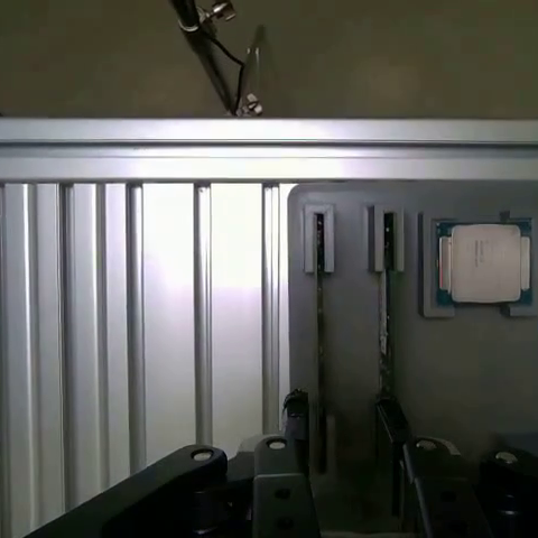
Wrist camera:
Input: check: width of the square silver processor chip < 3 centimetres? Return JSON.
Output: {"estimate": false}
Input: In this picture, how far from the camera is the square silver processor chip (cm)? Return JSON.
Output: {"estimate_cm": 23.3}
